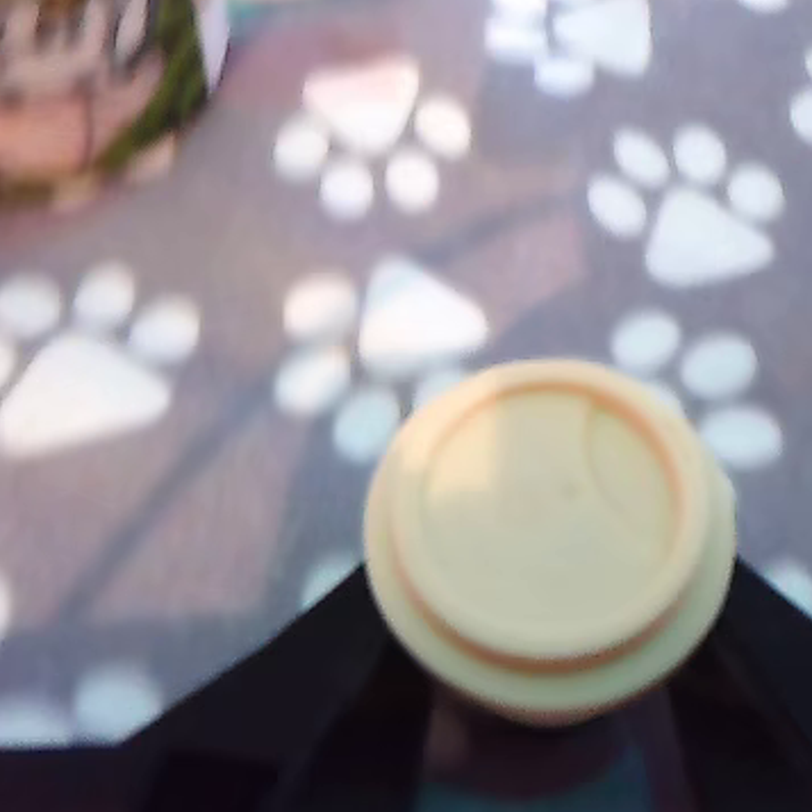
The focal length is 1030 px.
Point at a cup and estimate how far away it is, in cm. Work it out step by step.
Pixel: (553, 515)
Edge pixels: (420, 409), (675, 665)
Size in pixels = √((675 - 420)² + (665 - 409)²) = 361 px
Real size ≈ 3.4 cm
Distance = focal length · real size / size in pixels = 1030 · 3.4 / 361 = 9.7 cm
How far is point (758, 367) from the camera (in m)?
0.15
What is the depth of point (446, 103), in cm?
17.8
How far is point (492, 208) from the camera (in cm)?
16.6
